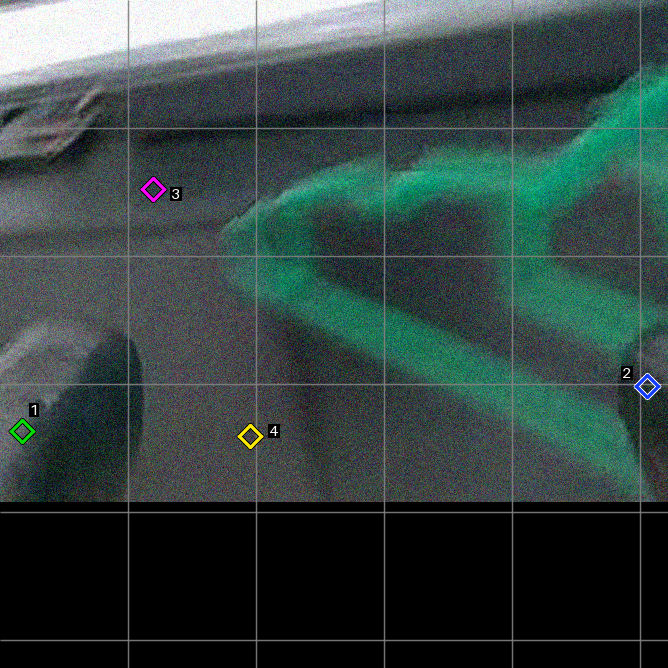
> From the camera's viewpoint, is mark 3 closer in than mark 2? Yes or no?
No.
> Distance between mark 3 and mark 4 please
The distance is about 23.9cm.
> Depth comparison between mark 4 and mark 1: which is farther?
Mark 4 is deeper.
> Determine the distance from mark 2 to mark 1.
Close to 5.7cm.
